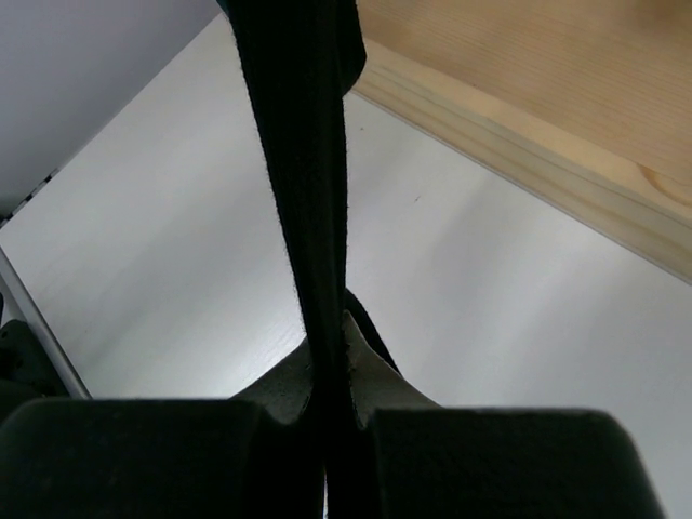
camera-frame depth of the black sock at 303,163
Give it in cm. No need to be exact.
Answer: 7 cm
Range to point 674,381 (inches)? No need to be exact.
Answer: 9 in
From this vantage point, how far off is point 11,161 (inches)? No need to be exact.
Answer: 19 in
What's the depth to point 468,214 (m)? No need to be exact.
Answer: 0.29 m
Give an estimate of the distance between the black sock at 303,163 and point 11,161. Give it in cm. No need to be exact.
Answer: 57 cm
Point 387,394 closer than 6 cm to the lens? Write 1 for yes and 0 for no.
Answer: 0
